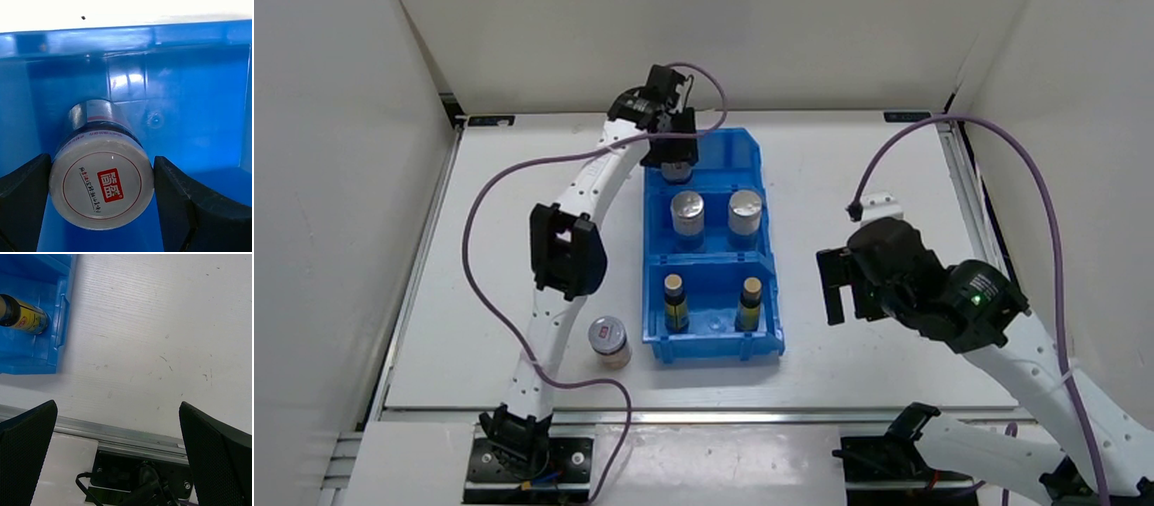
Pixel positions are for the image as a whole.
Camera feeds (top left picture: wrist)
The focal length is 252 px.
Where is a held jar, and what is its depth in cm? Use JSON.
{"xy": [103, 184], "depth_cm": 13.6}
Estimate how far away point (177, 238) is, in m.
0.092
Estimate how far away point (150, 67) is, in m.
0.221
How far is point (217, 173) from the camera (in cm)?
25.8
